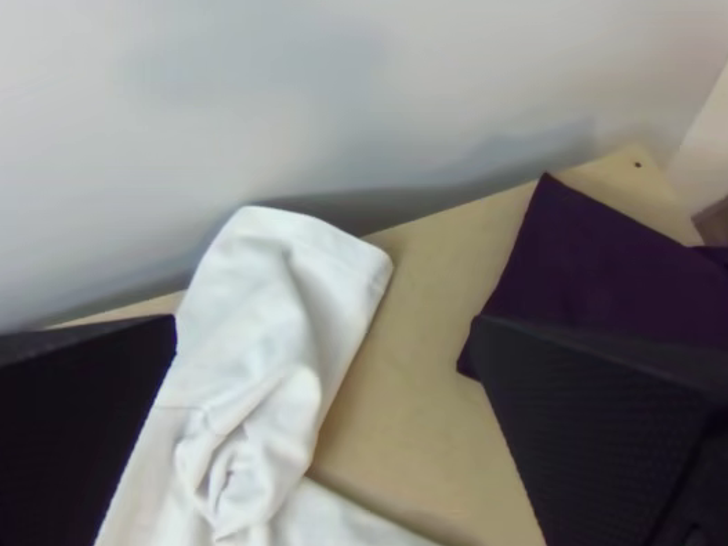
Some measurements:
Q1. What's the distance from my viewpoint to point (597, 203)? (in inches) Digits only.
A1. 13.0

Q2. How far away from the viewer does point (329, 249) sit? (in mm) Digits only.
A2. 362

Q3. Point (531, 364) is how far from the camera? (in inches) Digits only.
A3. 3.3

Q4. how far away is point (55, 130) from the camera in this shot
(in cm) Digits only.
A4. 26.1

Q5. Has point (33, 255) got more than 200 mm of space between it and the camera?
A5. Yes.

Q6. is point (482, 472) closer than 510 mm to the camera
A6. Yes.

